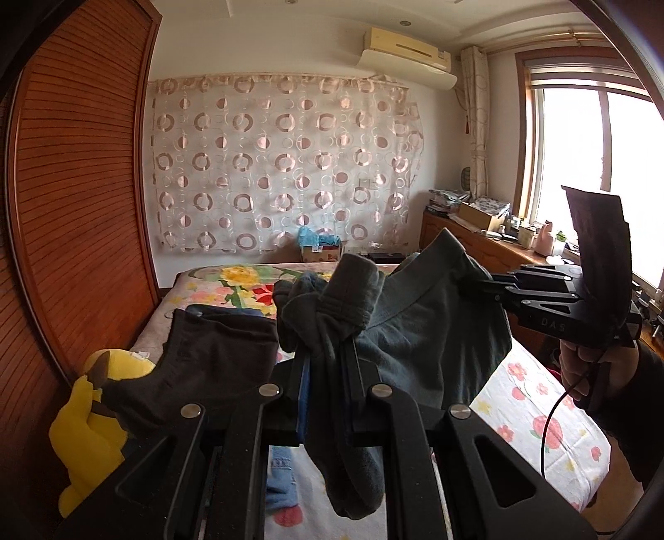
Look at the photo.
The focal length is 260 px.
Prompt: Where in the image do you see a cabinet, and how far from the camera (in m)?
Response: [477, 245], 1.47 m

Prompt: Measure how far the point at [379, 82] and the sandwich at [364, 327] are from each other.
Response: Sandwich not found.

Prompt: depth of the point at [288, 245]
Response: About 1.92 m.

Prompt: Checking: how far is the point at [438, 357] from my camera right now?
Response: About 0.15 m.

